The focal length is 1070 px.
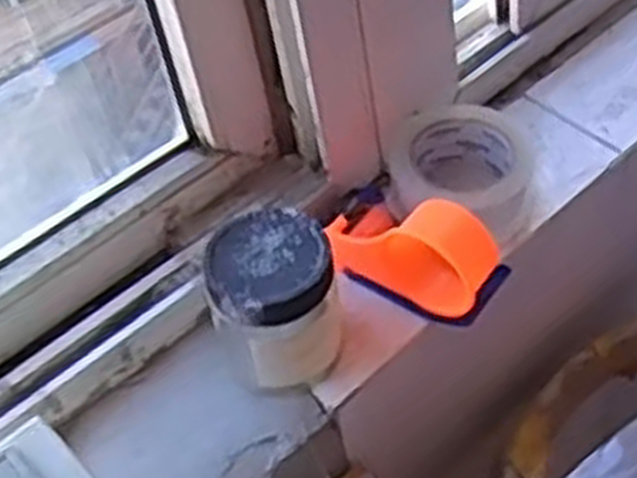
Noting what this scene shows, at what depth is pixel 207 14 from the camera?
2.462 ft

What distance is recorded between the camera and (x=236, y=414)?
75.3 cm

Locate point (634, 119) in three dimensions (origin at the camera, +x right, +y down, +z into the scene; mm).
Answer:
(275, -103, 901)

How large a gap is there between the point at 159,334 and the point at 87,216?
9.8 cm

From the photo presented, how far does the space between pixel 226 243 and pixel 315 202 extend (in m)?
0.132

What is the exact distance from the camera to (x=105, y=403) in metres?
0.767

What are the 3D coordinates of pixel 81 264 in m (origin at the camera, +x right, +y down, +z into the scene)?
(-0.167, 0.017, 0.787)

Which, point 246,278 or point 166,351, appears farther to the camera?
point 166,351

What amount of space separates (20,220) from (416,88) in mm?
316

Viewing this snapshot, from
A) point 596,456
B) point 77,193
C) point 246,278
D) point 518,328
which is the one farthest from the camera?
point 518,328

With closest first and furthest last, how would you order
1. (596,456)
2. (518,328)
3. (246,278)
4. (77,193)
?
1. (596,456)
2. (246,278)
3. (77,193)
4. (518,328)

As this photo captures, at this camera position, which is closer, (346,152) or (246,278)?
(246,278)

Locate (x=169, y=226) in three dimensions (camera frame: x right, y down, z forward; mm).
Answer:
(-110, -10, 819)

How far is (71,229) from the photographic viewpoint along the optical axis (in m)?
0.778

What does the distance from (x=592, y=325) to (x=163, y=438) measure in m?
0.546

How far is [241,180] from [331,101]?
10.5 cm

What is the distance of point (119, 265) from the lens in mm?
803

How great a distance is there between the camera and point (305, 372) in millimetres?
763

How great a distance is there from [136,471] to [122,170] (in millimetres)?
209

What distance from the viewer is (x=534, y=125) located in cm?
91.4

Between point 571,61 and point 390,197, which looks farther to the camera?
point 571,61

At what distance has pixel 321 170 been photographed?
851 millimetres

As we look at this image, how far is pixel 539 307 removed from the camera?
108.7 centimetres
